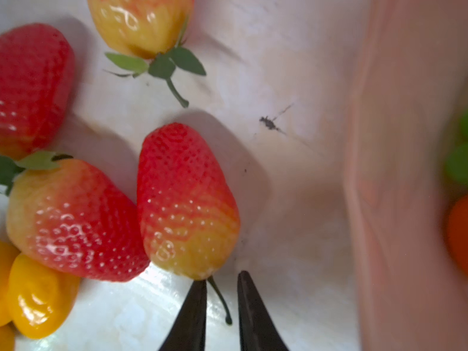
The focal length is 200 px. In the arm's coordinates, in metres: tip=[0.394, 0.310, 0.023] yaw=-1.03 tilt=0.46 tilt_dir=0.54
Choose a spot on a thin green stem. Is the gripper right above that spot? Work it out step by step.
Thin green stem: at (224, 306)
Where the gripper would land: (224, 276)
Gap right in the image ≈ 0.001 m
Gap up in the image ≈ -0.014 m
Image right, in the arm's axes = (cos(yaw), sin(yaw)) = (cos(-1.03), sin(-1.03)) = (0.515, -0.857)
Image up, in the arm's axes = (-sin(yaw), cos(yaw)) = (0.857, 0.515)
Move = gap right × image right + gap up × image up = 0.001 × (0.515, -0.857) + (-0.014) × (0.857, 0.515) = (-0.011, -0.008) m
New position = tip + move = (0.394, 0.310) + (-0.011, -0.008) = (0.383, 0.302) m
Length of the move = √((-0.011)² + (-0.008)²) = 0.014 m
Lined up (within 0.02 m)? 0.014 < 0.02, so yes
